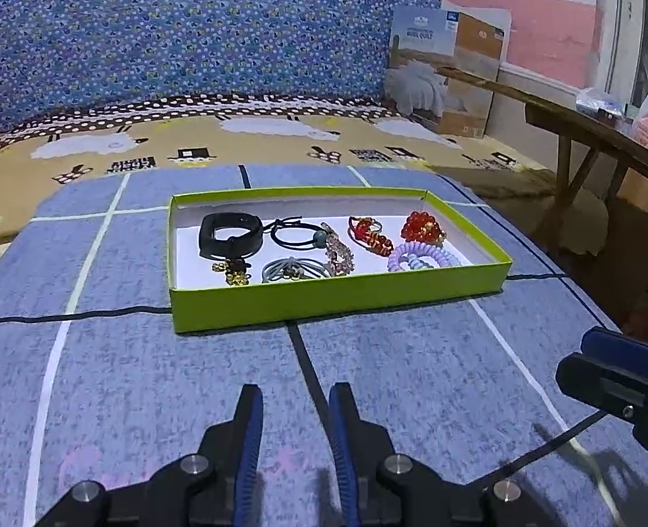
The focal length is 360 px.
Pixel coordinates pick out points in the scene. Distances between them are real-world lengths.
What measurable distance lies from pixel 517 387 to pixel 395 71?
1530mm

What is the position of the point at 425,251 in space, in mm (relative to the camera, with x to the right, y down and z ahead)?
(90, -12, 312)

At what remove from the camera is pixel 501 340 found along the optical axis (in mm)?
252

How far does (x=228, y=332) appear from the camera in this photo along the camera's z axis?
21.9cm

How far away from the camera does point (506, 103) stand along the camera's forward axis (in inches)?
51.40

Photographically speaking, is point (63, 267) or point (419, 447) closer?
point (419, 447)

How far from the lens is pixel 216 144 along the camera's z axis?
0.811 m

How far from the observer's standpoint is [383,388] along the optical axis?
0.198 meters

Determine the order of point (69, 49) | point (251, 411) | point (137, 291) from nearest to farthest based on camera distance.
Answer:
point (251, 411), point (137, 291), point (69, 49)

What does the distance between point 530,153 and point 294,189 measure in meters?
1.315

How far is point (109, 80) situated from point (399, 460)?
1493 mm

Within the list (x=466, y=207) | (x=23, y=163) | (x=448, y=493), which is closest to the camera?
(x=448, y=493)

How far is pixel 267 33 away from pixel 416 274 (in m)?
1.376

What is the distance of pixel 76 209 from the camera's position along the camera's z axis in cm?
33.7

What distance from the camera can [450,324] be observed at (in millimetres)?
258

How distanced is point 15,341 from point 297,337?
0.195m

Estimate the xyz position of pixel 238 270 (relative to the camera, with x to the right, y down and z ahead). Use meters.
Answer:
(-0.062, 0.005, 0.259)

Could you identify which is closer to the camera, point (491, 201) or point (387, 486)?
point (387, 486)

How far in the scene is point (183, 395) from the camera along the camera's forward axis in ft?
0.574

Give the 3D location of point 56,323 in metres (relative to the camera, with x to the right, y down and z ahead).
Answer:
(-0.181, 0.037, 0.196)

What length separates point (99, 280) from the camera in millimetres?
243

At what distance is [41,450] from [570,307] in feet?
1.436

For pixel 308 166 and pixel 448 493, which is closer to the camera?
pixel 448 493
